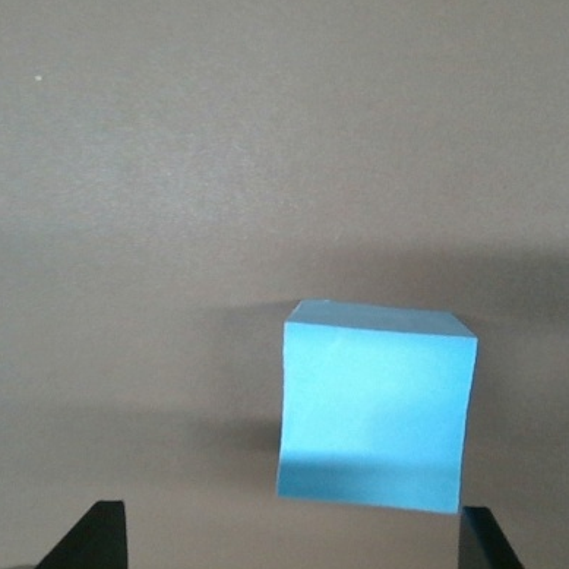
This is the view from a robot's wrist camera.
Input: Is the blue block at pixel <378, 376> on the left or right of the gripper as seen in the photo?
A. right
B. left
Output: A
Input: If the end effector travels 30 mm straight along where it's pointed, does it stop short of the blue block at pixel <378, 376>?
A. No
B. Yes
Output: A
